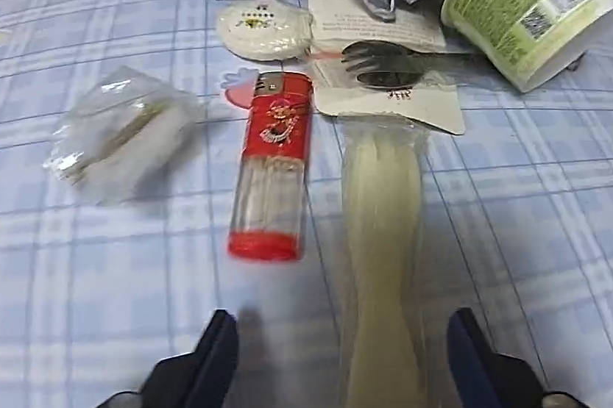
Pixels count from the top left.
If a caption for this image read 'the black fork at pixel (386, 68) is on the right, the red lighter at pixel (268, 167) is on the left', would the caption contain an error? No
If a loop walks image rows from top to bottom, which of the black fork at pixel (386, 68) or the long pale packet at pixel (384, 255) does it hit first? The black fork
